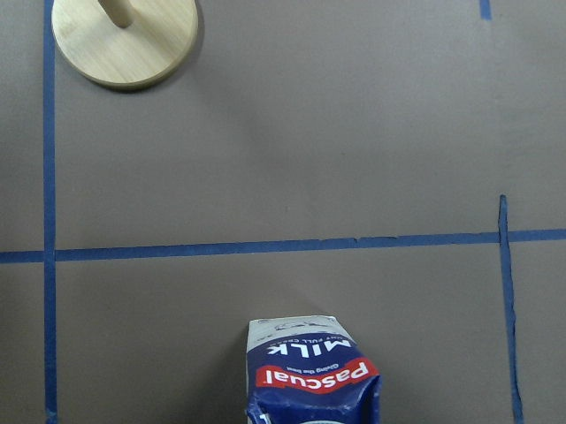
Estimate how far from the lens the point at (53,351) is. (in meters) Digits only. 0.350
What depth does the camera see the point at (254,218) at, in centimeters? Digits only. 36.5
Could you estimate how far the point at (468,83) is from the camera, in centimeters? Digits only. 38.1
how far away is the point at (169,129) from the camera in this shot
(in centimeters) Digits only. 36.7
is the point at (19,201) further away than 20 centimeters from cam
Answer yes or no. yes
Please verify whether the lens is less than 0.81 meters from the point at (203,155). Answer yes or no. yes
